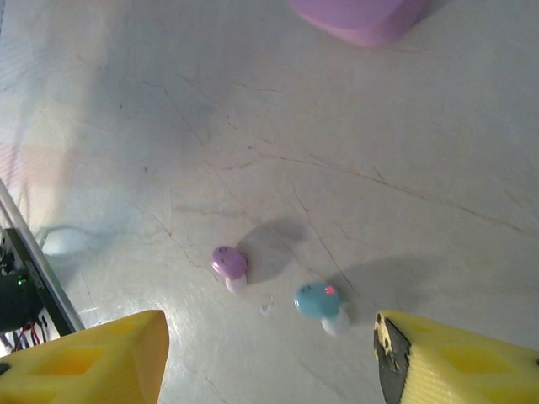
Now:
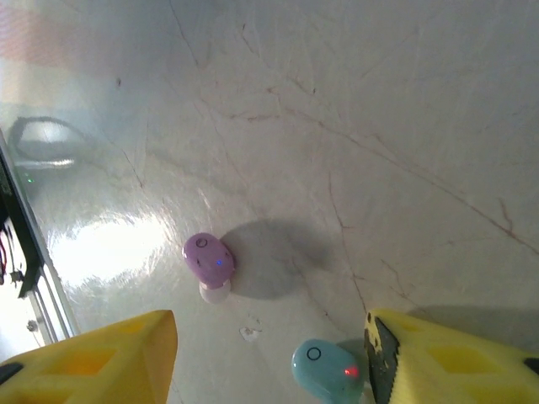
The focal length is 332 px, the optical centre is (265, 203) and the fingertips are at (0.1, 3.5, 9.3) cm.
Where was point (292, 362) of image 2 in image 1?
[295, 303]
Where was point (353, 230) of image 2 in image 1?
[312, 210]
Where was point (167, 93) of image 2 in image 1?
[183, 167]
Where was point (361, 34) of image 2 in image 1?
[292, 108]
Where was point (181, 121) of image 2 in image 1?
[195, 181]
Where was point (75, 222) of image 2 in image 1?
[112, 287]
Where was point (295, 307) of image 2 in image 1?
[291, 274]
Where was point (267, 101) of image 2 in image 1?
[249, 154]
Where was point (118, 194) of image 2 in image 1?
[150, 248]
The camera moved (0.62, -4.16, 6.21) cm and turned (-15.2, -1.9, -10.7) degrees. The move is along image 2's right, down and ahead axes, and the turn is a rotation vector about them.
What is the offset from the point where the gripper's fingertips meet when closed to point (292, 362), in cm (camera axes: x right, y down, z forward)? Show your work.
In image 1: (295, 303)
Lens distortion: small
With the camera's turn undone = (295, 303) rotated by (15.2, 1.9, 10.7) degrees = (294, 217)
Shift in y = 217 - 362 = -145 px
Pixels from centre = 217 - 203 = 14 px
Depth = (focal length · move down - pixels from centre · move ahead) / shift = (332 · (-4.16) - 14 · 6.21) / (-145) = (-1381.12 - 86.94) / (-145) = -1468.06 / (-145) = 10.1 cm
Right of the camera = (x - centre x) · depth / focal length = (292 - 265) · 10.1 / 332 = 0.8 cm
Down from the camera = (y - centre y) · depth / focal length = (362 - 203) · 10.1 / 332 = 4.8 cm
Offset = (right, down, depth) - fingertips = (0.8, 4.8, 10.1) - (0.1, 3.5, 9.3) = (0.7, 1.3, 0.8) cm
Between the fingers? maybe
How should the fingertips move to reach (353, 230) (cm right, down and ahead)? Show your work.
In image 1: (312, 210)
Lens distortion: small
With the camera's turn undone = (312, 210) rotated by (15.2, 1.9, 10.7) degrees = (331, 131)
Shift in y = 131 - 230 = -99 px
Pixels from centre = 131 - 203 = -72 px
Depth = (focal length · move down - pixels from centre · move ahead) / shift = (332 · (-4.16) - (-72) · 6.21) / (-99) = (-1381.12 - (-447.12)) / (-99) = -934 / (-99) = 9.4 cm
Right of the camera = (x - centre x) · depth / focal length = (353 - 265) · 9.4 / 332 = 2.5 cm
Down from the camera = (y - centre y) · depth / focal length = (230 - 203) · 9.4 / 332 = 0.8 cm
Offset = (right, down, depth) - fingertips = (2.5, 0.8, 9.4) - (0.1, 3.5, 9.3) = (2.4, -2.7, 0.1) cm
Between the fingers? no
